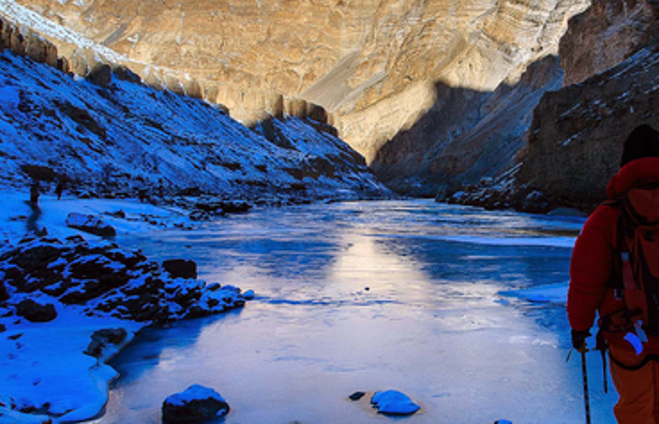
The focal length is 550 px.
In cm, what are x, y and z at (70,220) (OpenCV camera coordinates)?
(-798, 18, 1920)

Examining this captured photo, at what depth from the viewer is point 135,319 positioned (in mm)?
9608

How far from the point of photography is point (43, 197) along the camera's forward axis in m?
25.6

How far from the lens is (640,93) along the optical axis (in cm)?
2564

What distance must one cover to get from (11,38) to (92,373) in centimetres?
5030

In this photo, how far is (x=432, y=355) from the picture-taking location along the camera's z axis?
23.8 ft

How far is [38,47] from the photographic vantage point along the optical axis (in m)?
51.1

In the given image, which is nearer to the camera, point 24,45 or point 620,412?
point 620,412

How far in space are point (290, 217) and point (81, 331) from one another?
1164 inches

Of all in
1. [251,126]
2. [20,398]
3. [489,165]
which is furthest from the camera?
[251,126]

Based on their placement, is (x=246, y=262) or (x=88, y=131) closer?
(x=246, y=262)

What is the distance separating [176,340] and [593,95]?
30.1m

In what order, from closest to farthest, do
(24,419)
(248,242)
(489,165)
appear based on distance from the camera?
(24,419) → (248,242) → (489,165)

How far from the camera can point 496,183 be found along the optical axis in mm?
49925

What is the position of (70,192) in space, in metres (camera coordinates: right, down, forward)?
(-12.89, -1.18, 30.88)

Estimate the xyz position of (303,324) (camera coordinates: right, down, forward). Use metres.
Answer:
(-0.32, 1.80, 9.29)

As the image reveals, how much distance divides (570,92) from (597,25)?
1491 cm

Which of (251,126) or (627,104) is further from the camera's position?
(251,126)

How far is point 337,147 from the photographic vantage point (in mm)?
79696

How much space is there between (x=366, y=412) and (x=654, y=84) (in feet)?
87.1

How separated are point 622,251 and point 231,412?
4238 millimetres

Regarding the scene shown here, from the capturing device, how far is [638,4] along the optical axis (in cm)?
3955

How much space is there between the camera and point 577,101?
32.4 metres
